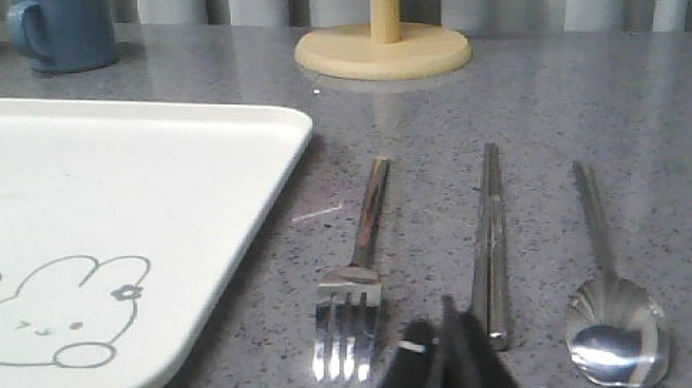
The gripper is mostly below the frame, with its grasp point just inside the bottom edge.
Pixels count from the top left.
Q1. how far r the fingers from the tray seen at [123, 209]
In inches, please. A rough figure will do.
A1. 11

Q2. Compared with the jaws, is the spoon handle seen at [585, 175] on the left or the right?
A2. right

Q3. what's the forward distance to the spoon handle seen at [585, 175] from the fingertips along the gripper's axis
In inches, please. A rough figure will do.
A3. 10

